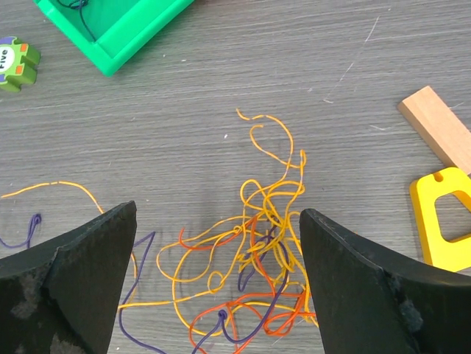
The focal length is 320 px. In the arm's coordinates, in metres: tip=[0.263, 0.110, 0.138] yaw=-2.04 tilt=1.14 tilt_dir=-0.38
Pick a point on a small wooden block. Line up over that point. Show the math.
Small wooden block: pixel (444, 129)
Spot straight below the gripper: (246, 233)
Offset right in the picture ≈ 0.158 m
Offset up in the picture ≈ 0.079 m
Picture right, in the arm's axes = (cos(yaw), sin(yaw)) = (cos(-2.04), sin(-2.04)) = (-0.452, -0.892)
Picture up, in the arm's axes = (-sin(yaw), cos(yaw)) = (0.892, -0.452)
Move = offset right × picture right + offset up × picture up = 0.158 × (-0.452, -0.892) + 0.079 × (0.892, -0.452) = (-0.001, -0.177) m
New position = tip + move = (0.263, 0.110) + (-0.001, -0.177) = (0.262, -0.067) m
Distance to move = √((-0.001)² + (-0.177)²) = 0.177 m
Already lined up (within 0.02 m)? 0.177 ≥ 0.02, so no
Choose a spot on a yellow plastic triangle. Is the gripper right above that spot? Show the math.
Yellow plastic triangle: pixel (425, 222)
Spot straight below the gripper: (246, 233)
Offset right in the picture ≈ 0.135 m
Offset up in the picture ≈ 0.007 m
Picture right, in the arm's axes = (cos(yaw), sin(yaw)) = (cos(-2.04), sin(-2.04)) = (-0.452, -0.892)
Picture up, in the arm's axes = (-sin(yaw), cos(yaw)) = (0.892, -0.452)
Move = offset right × picture right + offset up × picture up = 0.135 × (-0.452, -0.892) + 0.007 × (0.892, -0.452) = (-0.055, -0.124) m
New position = tip + move = (0.263, 0.110) + (-0.055, -0.124) = (0.208, -0.014) m
Distance to move = √((-0.055)² + (-0.124)²) = 0.136 m
Lined up (within 0.02 m)? 0.136 ≥ 0.02, so no
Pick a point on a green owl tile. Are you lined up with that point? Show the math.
Green owl tile: pixel (0, 62)
Spot straight below the gripper: (246, 233)
Offset right in the picture ≈ -0.251 m
Offset up in the picture ≈ 0.174 m
Picture right, in the arm's axes = (cos(yaw), sin(yaw)) = (cos(-2.04), sin(-2.04)) = (-0.452, -0.892)
Picture up, in the arm's axes = (-sin(yaw), cos(yaw)) = (0.892, -0.452)
Move = offset right × picture right + offset up × picture up = -0.251 × (-0.452, -0.892) + 0.174 × (0.892, -0.452) = (0.269, 0.145) m
New position = tip + move = (0.263, 0.110) + (0.269, 0.145) = (0.532, 0.255) m
Distance to move = √(0.269² + 0.145²) = 0.306 m
Lined up (within 0.02 m)? 0.306 ≥ 0.02, so no
